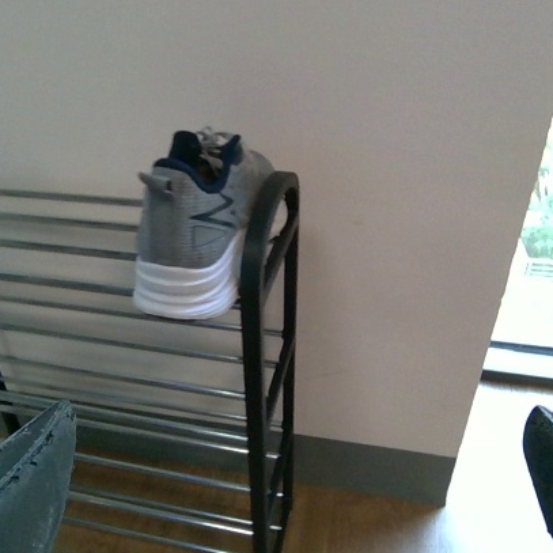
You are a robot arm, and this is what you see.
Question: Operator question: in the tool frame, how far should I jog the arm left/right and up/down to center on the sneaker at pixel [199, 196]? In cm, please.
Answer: 5.0 cm left / 6.2 cm down.

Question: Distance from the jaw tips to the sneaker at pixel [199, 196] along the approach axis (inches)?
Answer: 11.8 in.

